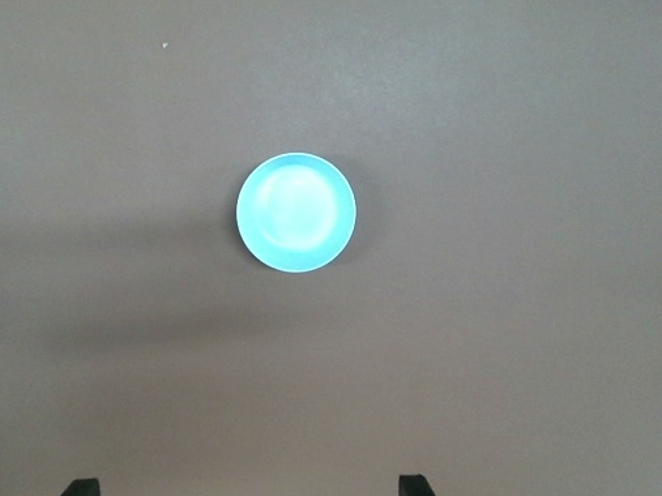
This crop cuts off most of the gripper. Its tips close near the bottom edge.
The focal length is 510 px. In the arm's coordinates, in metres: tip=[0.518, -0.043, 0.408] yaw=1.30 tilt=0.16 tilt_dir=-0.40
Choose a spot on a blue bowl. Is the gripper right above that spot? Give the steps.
Blue bowl: at (297, 206)
Spot straight below the gripper: (277, 254)
Error right in the picture ≈ 0.022 m
Error up in the picture ≈ 0.050 m
Picture right, in the arm's axes = (cos(yaw), sin(yaw)) = (cos(1.30), sin(1.30)) = (0.267, 0.964)
Picture up, in the arm's axes = (-sin(yaw), cos(yaw)) = (-0.964, 0.267)
Move = error right × picture right + error up × picture up = 0.022 × (0.267, 0.964) + 0.050 × (-0.964, 0.267) = (-0.042, 0.035) m
Goal = tip + move = (0.518, -0.043) + (-0.042, 0.035) = (0.476, -0.008) m
Distance to move = √((-0.042)² + 0.035²) = 0.055 m
Lined up (within 0.02 m)? 0.055 ≥ 0.02, so no
